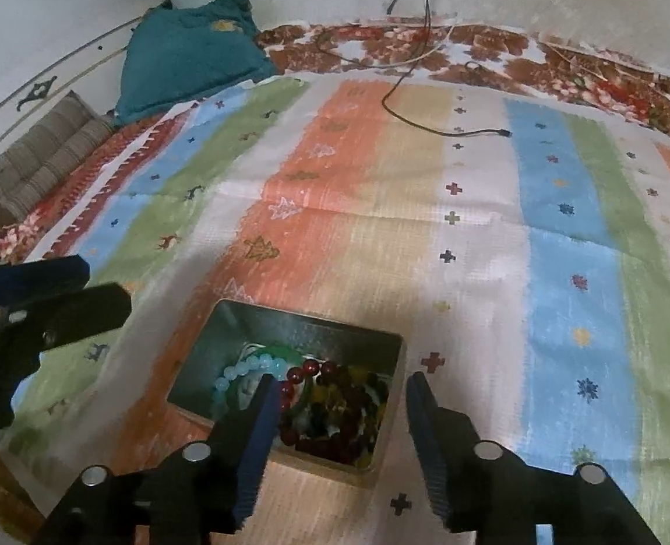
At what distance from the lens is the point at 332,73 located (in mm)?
700

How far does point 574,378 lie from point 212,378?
0.294m

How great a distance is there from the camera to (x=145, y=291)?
1.169 feet

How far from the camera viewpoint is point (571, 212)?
0.358 m

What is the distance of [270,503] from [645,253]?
46.7cm

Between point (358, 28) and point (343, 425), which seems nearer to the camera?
point (343, 425)

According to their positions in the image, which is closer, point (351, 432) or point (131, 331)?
point (351, 432)

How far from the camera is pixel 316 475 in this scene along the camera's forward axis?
0.223 meters

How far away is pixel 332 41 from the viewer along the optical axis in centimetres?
81.7

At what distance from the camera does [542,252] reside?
320 millimetres

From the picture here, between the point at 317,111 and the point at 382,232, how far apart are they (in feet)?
1.063

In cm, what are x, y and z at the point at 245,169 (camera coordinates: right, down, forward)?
(-12.5, -14.4, 47.7)

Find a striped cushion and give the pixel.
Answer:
(41, 157)

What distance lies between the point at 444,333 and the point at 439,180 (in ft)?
0.702

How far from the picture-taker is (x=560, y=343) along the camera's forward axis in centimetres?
26.3

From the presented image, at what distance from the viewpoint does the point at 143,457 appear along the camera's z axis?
0.232 m

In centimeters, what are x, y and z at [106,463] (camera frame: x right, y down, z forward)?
(-19.5, 15.5, 22.4)

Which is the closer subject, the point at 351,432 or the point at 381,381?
the point at 351,432
